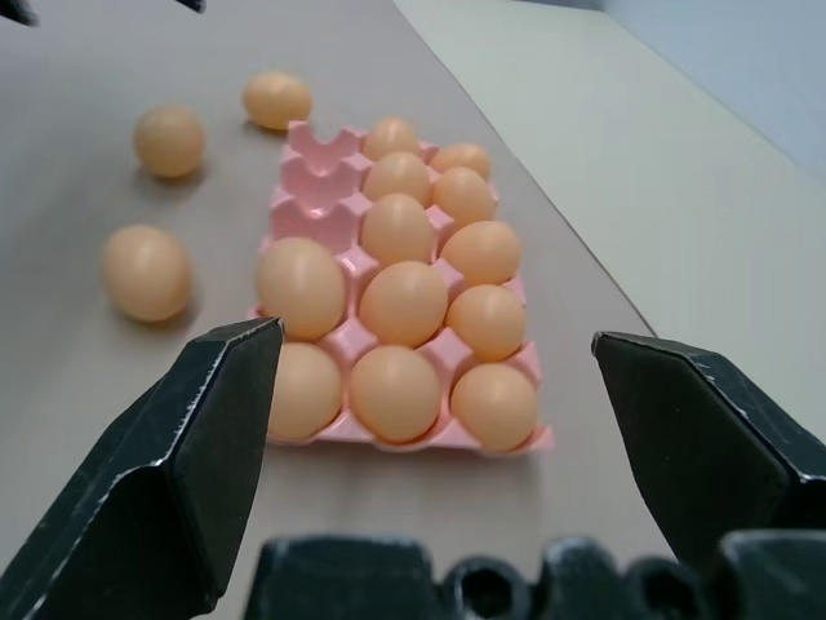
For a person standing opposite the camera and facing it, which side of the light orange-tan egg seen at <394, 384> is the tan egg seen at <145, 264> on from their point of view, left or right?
right
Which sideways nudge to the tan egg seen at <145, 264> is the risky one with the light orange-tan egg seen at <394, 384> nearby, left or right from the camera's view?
right
